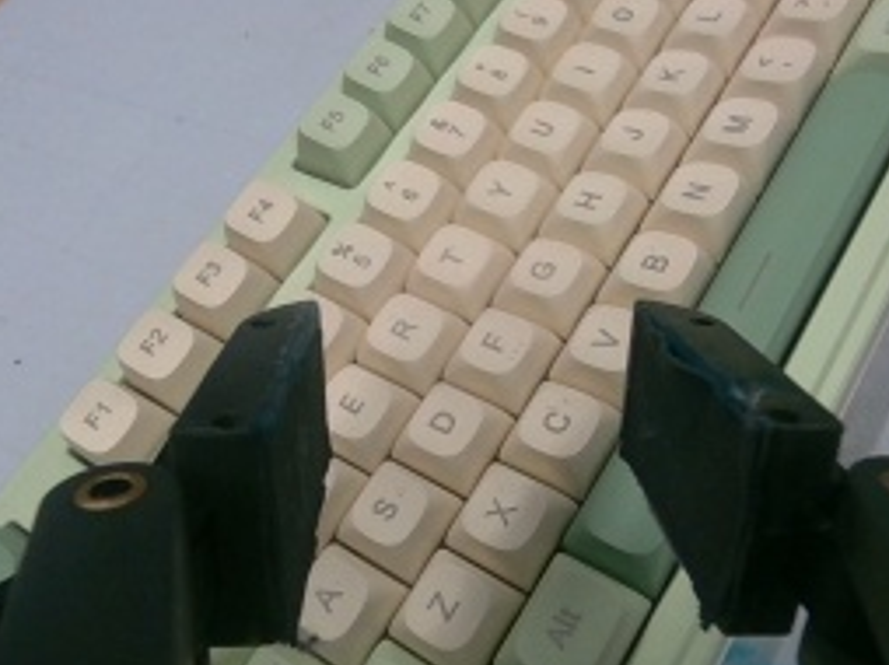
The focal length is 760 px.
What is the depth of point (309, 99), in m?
0.246
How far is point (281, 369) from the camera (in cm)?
8.9
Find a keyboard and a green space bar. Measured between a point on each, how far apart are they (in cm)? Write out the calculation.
Keyboard: pixel (565, 159), depth ≈ 16.4 cm
Green space bar: pixel (785, 250), depth ≈ 14.0 cm
Offset across the image ≈ 4.4 cm
Depth offset = 16.4 − 14.0 = 2.4 cm
Straight-line distance = √(offset across the image² + depth offset²) = √(4.4² + 2.4²) = 5.0 cm
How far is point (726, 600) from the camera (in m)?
0.082
